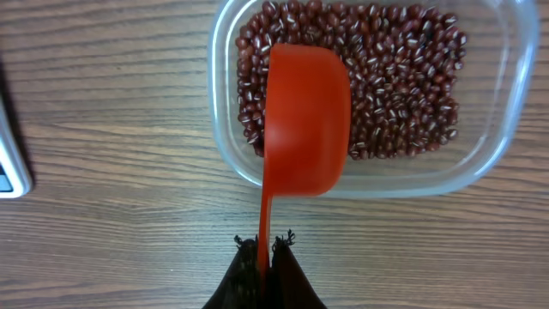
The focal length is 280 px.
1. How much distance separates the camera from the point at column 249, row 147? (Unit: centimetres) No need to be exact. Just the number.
18
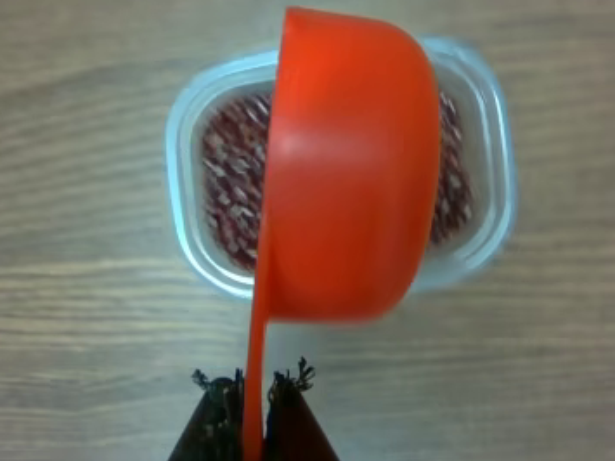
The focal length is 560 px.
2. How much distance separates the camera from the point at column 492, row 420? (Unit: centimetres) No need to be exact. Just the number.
34
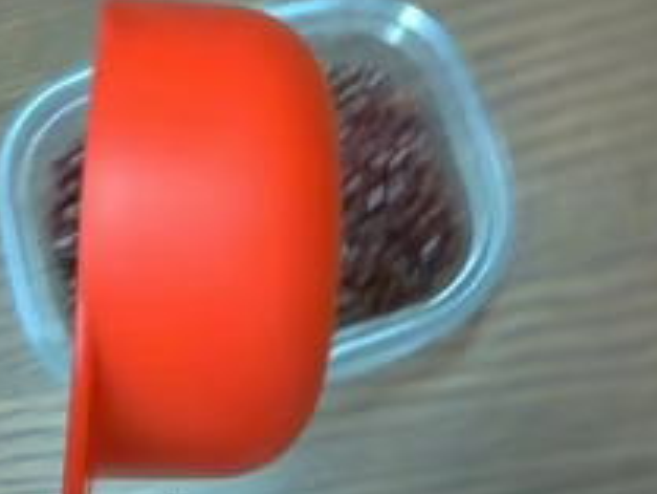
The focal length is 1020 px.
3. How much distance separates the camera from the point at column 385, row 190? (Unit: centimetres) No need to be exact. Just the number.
36
